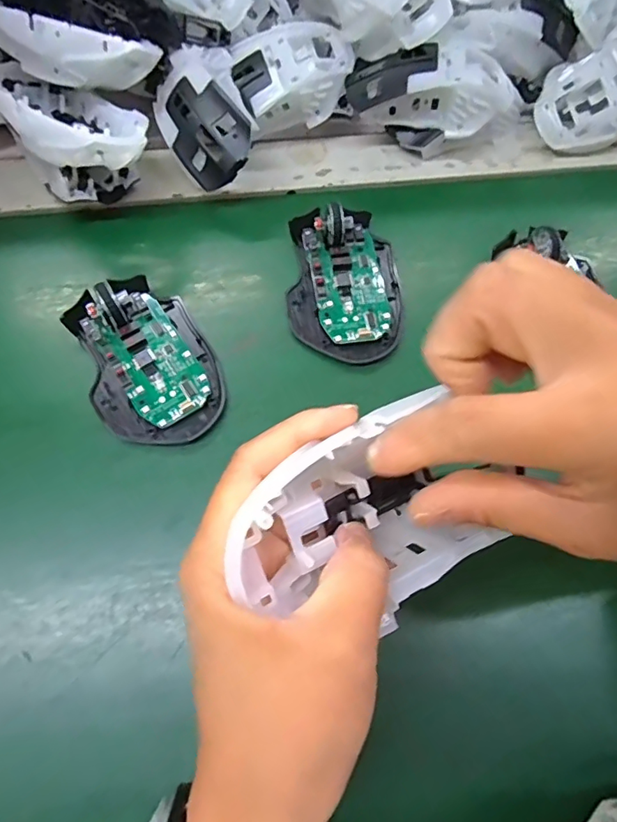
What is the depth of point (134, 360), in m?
0.283
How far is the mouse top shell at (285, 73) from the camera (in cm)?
35.7
